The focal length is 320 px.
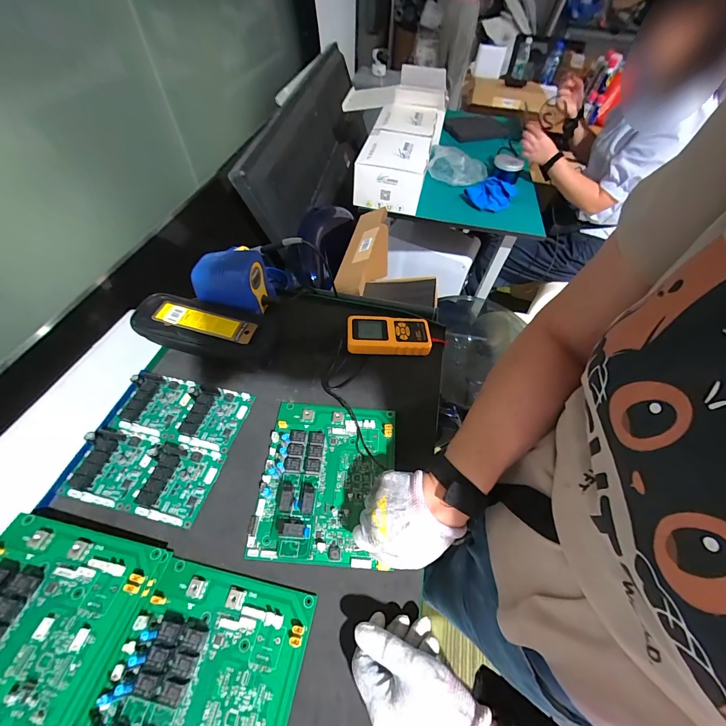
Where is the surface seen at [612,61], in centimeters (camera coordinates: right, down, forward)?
(110.5, -133.5, 140.8)

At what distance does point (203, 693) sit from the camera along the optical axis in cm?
29.8

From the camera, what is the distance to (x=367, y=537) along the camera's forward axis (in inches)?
12.70

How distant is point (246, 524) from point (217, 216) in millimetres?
1099

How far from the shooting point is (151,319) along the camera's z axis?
1.686 feet

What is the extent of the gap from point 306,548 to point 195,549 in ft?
0.424

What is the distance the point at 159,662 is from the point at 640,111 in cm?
154.4

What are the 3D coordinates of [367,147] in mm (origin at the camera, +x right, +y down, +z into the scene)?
(12, -632, 933)

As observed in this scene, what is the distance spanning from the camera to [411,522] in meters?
0.308

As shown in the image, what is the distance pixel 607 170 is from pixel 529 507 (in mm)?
1138

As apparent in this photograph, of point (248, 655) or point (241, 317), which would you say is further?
point (241, 317)

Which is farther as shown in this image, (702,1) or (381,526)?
(702,1)

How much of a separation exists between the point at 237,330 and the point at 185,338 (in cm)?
8.2

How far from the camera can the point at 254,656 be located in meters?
0.315

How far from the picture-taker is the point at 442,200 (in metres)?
1.004

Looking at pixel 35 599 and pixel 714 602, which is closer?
pixel 714 602

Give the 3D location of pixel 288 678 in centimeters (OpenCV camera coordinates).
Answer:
(-7.2, 30.4, 30.6)

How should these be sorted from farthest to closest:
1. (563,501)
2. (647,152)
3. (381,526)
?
(647,152) → (381,526) → (563,501)

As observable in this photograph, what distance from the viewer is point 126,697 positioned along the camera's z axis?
0.293 metres

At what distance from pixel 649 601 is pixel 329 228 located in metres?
0.906

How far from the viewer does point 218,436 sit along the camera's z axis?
44.9 cm

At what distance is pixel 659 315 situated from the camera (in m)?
0.182

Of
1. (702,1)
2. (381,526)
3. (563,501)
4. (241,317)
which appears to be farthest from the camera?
(702,1)
